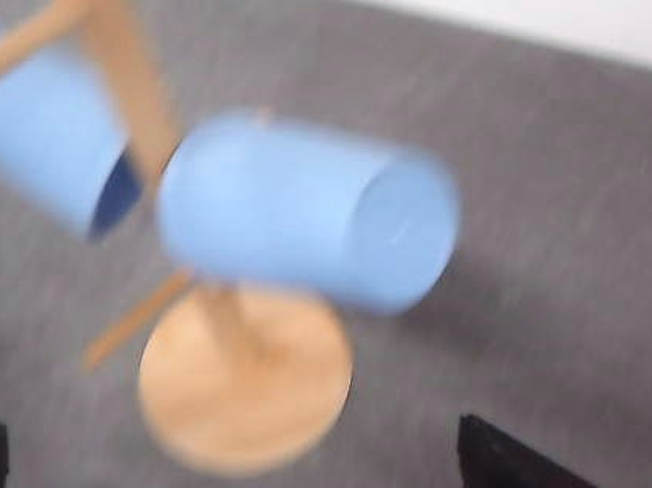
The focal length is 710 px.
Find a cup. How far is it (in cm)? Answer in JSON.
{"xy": [291, 204], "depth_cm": 26.3}
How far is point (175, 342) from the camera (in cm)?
51.3
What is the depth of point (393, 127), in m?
0.620
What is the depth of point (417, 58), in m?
0.671
